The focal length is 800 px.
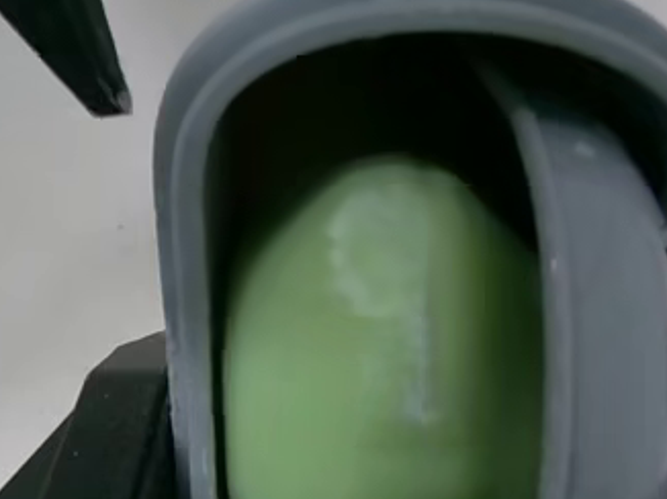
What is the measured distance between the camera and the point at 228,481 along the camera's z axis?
0.063 metres

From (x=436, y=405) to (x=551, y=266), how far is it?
0.012 metres

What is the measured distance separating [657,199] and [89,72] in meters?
0.046

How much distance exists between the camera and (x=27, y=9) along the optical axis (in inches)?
2.68

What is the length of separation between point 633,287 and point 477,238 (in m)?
0.011

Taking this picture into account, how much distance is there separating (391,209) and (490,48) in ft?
0.046

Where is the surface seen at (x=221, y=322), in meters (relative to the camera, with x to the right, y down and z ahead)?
(-0.009, 0.006, 0.064)

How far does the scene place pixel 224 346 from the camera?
63 mm

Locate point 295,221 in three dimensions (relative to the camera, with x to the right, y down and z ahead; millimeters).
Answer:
(-3, -2, 59)

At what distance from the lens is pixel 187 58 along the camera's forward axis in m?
0.061

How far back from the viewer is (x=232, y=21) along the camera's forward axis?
0.196ft

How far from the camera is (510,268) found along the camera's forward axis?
0.058 metres

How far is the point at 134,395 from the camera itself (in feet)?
0.221

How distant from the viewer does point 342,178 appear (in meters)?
0.058

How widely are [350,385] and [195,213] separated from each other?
1.7cm

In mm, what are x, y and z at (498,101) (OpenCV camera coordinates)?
(12, -10, 58)

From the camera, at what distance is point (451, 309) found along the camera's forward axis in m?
0.055
